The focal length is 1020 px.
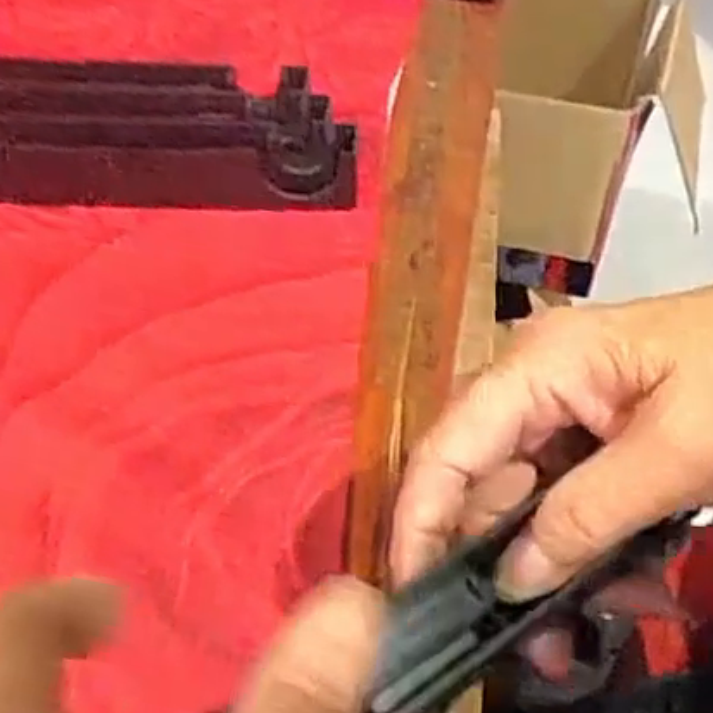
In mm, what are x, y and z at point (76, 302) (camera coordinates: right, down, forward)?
(-111, -21, 403)

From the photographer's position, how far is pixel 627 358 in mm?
256

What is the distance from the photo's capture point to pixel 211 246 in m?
0.43

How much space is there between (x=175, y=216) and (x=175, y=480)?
143 mm

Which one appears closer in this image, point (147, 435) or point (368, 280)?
point (147, 435)

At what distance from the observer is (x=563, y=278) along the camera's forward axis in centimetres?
87.4

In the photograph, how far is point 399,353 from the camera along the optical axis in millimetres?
390

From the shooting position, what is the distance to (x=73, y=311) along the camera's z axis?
40.0 cm

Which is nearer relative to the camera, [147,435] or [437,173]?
[147,435]

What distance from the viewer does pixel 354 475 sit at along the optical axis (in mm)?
351

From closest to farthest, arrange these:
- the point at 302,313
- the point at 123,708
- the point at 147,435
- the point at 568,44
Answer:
the point at 123,708 → the point at 147,435 → the point at 302,313 → the point at 568,44

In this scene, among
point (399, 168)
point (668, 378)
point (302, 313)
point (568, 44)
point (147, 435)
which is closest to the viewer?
point (668, 378)

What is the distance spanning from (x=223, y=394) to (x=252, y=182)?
0.379 feet

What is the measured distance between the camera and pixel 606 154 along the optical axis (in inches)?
29.23

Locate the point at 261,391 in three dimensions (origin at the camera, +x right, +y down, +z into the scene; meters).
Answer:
(-0.035, 0.013, 0.375)

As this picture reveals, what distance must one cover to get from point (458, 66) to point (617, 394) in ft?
1.11

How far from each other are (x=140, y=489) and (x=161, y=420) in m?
0.03

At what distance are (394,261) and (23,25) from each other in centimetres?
27.7

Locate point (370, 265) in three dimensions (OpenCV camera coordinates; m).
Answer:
(0.006, -0.038, 0.421)

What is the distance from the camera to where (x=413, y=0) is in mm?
586

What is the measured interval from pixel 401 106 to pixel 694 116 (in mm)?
550

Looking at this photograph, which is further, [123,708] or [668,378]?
[123,708]

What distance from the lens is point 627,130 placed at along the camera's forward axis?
2.417 ft
